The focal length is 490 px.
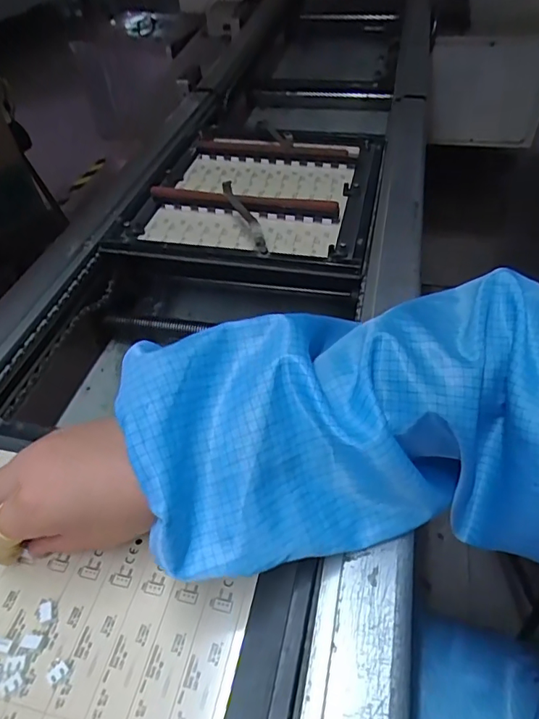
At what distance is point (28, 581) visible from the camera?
0.283 meters

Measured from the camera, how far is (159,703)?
24.1cm

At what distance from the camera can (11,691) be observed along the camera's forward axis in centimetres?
24.4

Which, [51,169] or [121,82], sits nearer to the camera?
[121,82]

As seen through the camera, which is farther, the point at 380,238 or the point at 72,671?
the point at 380,238

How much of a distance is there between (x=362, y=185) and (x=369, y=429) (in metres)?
0.383

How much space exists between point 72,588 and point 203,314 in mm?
369

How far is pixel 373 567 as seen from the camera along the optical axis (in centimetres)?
27.2

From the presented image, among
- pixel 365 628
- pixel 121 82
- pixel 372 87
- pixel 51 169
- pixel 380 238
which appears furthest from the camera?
pixel 51 169

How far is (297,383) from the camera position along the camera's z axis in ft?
0.832

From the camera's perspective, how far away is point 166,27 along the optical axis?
1.412 meters

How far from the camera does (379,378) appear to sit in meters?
0.272

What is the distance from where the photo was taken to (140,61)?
4.926 ft

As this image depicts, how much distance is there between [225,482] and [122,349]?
35.0cm

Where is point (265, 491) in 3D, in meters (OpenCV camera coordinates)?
(-0.002, 0.066, 0.247)

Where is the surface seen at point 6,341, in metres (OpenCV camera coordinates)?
(-0.220, -0.015, 0.411)

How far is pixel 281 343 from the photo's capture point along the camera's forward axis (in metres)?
0.259

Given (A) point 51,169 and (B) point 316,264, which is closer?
(B) point 316,264

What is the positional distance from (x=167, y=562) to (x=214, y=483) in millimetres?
42

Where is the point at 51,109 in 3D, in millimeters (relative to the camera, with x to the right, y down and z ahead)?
(-752, -859, 1695)

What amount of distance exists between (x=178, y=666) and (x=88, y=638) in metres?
0.052

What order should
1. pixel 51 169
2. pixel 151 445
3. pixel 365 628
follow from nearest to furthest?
pixel 151 445, pixel 365 628, pixel 51 169

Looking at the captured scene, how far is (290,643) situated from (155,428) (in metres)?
0.130
